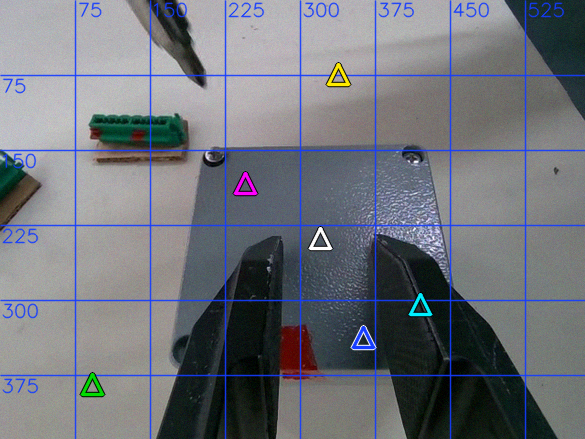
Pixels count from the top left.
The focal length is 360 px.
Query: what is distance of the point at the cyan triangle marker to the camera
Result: Close to 66 millimeters.
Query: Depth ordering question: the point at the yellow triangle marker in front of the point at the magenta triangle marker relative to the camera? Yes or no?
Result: No
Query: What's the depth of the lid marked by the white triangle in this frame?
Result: 107 millimeters or so.
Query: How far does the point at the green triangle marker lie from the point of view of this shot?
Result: Estimated at 142 millimeters.
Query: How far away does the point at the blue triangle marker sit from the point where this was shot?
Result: 94 millimeters.
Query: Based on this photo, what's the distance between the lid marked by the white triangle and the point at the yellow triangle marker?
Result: Just about 150 millimeters.
